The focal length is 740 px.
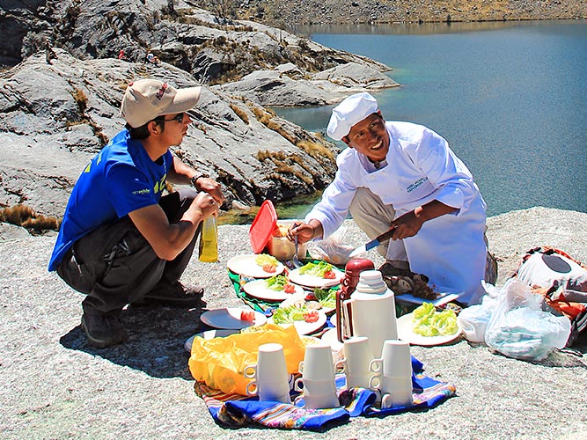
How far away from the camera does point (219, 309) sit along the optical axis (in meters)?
4.51

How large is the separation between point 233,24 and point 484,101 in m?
15.7

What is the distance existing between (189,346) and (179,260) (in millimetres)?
681

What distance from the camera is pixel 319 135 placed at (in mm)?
18005

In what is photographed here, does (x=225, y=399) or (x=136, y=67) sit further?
(x=136, y=67)

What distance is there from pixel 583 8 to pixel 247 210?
78317 mm

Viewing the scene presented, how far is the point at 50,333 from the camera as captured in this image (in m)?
4.36

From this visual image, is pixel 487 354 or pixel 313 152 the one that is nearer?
pixel 487 354

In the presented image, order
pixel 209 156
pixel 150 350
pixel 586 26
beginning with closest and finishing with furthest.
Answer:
pixel 150 350
pixel 209 156
pixel 586 26

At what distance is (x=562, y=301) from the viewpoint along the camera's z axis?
13.4 feet

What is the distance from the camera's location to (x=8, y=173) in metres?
10.2

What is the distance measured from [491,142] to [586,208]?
6143 millimetres

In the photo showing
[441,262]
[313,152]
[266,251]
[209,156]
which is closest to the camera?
[441,262]

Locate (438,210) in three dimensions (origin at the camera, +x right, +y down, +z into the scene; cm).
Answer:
(91, -6, 462)

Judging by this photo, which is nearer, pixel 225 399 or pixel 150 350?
pixel 225 399

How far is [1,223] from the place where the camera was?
8.93 meters

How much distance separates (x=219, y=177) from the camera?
1248 centimetres

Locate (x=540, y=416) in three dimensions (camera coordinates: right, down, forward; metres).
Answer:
(1.03, 0.82, 3.07)

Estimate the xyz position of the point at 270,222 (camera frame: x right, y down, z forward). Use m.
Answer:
(-0.18, 0.02, 5.64)

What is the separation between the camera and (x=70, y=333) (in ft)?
14.2

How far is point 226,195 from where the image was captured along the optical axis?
40.3 feet

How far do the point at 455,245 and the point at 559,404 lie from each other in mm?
1746

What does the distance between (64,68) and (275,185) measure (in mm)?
4875
